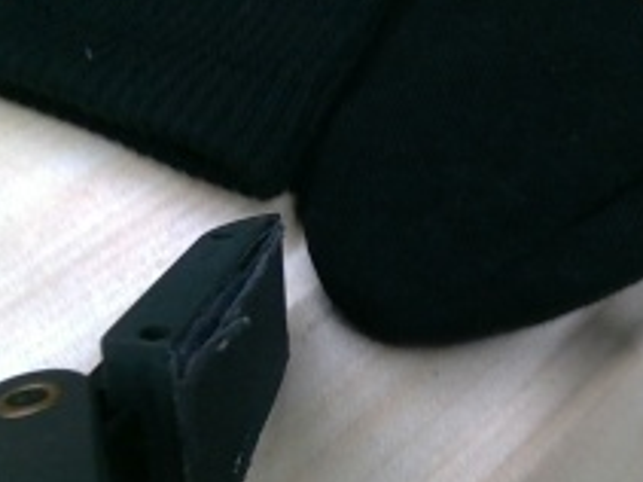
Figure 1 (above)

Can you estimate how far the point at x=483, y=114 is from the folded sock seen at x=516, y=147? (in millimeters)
10

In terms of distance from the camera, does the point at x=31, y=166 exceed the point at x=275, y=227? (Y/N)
Y

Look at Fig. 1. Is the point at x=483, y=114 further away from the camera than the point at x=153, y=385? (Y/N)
Y

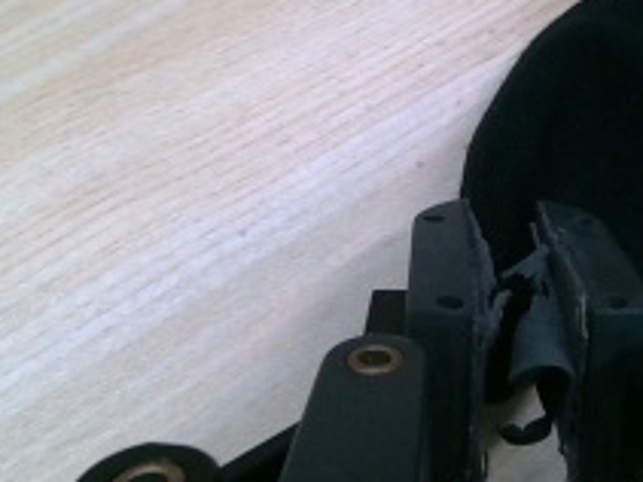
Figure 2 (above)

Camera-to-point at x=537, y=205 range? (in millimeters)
98

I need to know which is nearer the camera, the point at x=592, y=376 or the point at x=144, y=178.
point at x=592, y=376

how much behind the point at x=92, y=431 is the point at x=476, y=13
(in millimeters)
26

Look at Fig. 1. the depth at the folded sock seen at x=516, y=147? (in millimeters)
118

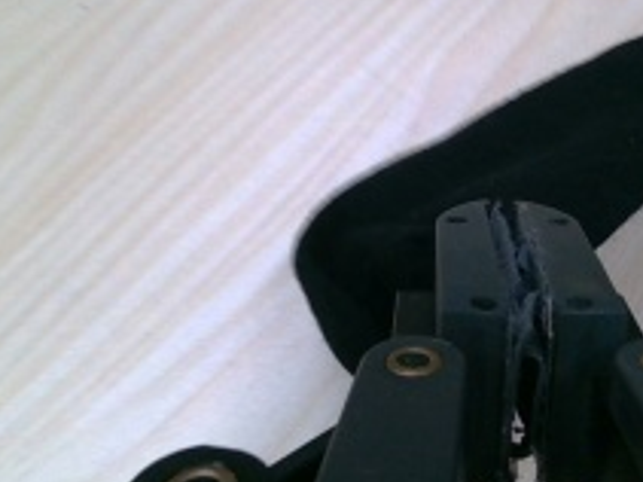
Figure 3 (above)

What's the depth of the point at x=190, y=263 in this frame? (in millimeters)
190

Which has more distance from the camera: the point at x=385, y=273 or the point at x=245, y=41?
point at x=245, y=41

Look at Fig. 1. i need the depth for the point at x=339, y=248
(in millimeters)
113

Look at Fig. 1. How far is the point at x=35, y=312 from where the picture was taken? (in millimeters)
116

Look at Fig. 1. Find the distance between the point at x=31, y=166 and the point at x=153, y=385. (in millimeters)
74

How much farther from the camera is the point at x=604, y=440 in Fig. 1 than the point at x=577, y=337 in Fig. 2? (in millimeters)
29

